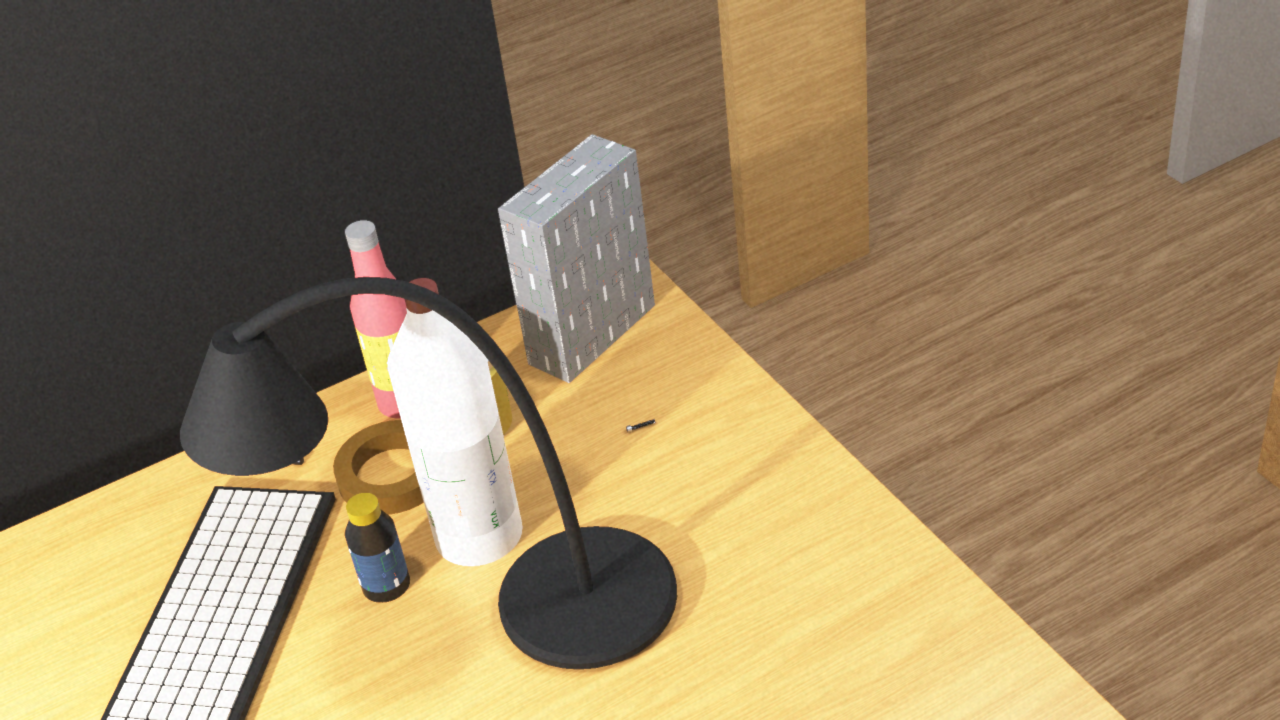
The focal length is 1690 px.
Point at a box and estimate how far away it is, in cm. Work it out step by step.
Position in the image: (578, 256)
Endpoints: (562, 158), (600, 354)
Apparent span = √((600 - 562)² + (354 - 158)²) = 200 px
Actual span ≈ 22.5 cm
Depth = focal length · actual span / apparent span = 1690 · 22.5 / 200 = 190.1 cm
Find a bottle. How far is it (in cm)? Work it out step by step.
Position in the image: (454, 437)
Endpoints: (408, 441), (498, 417)
Apparent span = √((498 - 408)² + (441 - 417)²) = 93 px
Actual span ≈ 8.5 cm
Depth = focal length · actual span / apparent span = 1690 · 8.5 / 93 = 154.5 cm
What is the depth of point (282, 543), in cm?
166.5
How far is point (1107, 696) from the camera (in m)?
2.499
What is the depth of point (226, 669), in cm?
155.0
